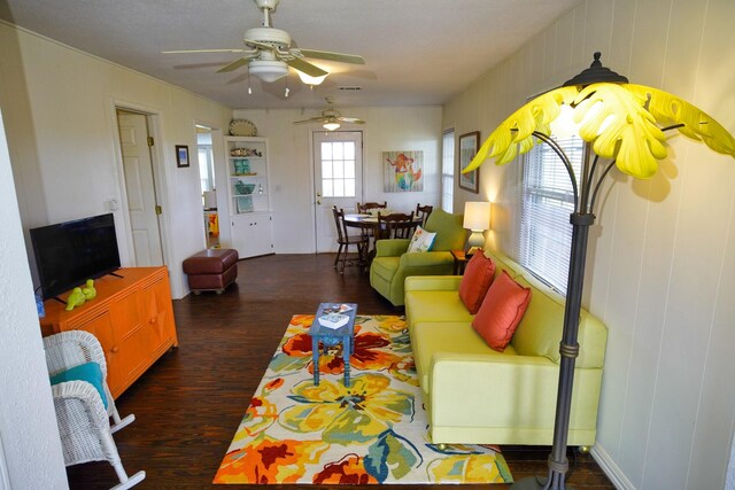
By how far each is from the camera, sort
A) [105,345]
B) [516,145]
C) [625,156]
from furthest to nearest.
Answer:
[105,345]
[516,145]
[625,156]

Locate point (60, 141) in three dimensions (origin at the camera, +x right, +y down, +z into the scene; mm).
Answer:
(-2294, -772, 3070)

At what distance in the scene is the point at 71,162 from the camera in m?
3.19

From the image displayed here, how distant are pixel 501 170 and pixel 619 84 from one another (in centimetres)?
240

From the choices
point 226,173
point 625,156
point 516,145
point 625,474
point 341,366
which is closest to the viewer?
point 625,156

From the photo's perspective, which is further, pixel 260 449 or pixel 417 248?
pixel 417 248

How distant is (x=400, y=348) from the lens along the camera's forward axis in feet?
11.6

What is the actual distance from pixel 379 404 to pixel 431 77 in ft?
11.1

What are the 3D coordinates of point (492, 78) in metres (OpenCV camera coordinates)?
(1.22, -1.63, 4.03)

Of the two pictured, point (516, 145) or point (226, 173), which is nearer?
point (516, 145)

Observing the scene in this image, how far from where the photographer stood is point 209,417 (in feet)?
8.63

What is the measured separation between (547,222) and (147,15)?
2902 mm

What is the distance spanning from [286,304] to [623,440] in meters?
3.46

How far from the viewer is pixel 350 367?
321cm

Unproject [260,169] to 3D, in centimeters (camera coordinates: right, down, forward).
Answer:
(-182, -129, 697)

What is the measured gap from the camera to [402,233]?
19.1 ft

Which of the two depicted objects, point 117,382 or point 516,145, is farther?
point 117,382

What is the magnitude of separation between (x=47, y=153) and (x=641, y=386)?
12.9 feet

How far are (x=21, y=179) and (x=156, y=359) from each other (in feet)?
5.19

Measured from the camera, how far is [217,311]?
452 cm

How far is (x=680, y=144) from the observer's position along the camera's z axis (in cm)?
161

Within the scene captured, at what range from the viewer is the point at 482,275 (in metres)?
3.05

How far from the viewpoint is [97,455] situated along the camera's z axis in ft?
6.53
